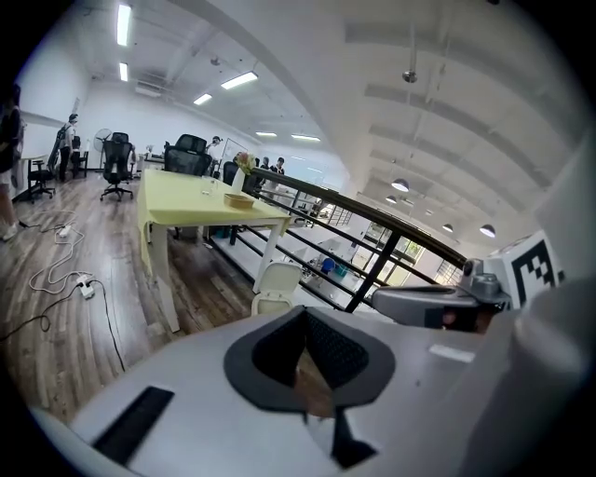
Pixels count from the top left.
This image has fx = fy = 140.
In camera coordinates, the bin seen at <276, 286> has a depth of 70 centimetres.
The Euclidean distance from point <186, 333> to the bin seen at <276, 286> measures 66 centimetres.
From the viewpoint of this photo, point <389, 257> is 80 centimetres away.
The Euclidean distance from point <389, 257> to point <346, 243> measures 640 centimetres.
From the viewpoint of this photo, point <399, 126> is 244 centimetres away.
The depth of point <186, 333> is 61 centimetres.
The distance between the lens and point <214, 244> is 159 centimetres.
The estimated distance from point <412, 174> to point <214, 244> is 603 centimetres.
